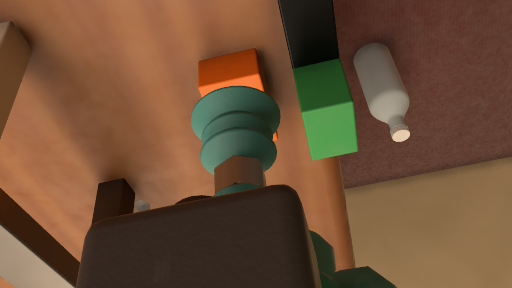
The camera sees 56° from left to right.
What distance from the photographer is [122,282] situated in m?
0.062

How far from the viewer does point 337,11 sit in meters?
1.221

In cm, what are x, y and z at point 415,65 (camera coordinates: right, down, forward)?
(45.2, -22.2, 137.4)

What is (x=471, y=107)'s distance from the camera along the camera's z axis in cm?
152.1

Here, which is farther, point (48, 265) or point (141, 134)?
point (141, 134)

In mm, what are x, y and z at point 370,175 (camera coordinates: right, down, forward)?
(411, 113, 1744)

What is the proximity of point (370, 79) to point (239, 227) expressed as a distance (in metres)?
1.209

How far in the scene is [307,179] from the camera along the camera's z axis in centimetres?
53.7

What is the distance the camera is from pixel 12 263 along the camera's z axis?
0.329 meters

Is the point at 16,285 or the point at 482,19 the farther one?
the point at 482,19

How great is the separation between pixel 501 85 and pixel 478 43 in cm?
20.6

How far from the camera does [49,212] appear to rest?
545 millimetres

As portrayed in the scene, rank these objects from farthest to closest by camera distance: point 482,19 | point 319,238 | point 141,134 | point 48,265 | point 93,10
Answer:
point 482,19 → point 141,134 → point 93,10 → point 48,265 → point 319,238

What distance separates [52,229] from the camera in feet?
1.871

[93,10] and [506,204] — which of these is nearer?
[93,10]

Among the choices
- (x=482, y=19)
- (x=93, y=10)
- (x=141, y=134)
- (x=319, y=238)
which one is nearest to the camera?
(x=319, y=238)

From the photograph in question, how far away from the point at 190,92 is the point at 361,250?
4.347 ft

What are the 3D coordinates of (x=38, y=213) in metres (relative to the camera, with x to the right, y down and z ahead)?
(-0.244, 0.078, 0.545)

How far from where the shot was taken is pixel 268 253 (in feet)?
0.197

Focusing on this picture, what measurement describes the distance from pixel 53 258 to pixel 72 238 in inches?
10.29

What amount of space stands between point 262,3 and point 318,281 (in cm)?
32.6

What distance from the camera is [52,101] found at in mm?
424

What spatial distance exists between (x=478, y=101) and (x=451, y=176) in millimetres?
334
